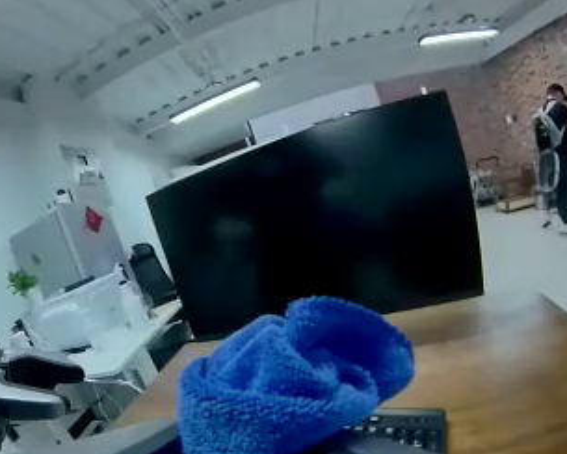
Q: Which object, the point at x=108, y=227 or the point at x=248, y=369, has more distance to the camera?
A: point at x=108, y=227
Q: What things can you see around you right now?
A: I can see a blue cloth, a black monitor, a black keyboard, a wooden desk, a white desk, an office chair, a green plant, ceiling lights and a person in the background.
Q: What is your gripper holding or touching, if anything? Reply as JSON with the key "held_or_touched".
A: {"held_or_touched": "blue cloth"}
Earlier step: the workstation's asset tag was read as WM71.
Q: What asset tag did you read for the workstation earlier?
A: The workstation's asset tag was WM71.
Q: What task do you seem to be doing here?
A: I seem to be cleaning a monitor screen with a cloth.
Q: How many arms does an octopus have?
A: An octopus has eight arms.
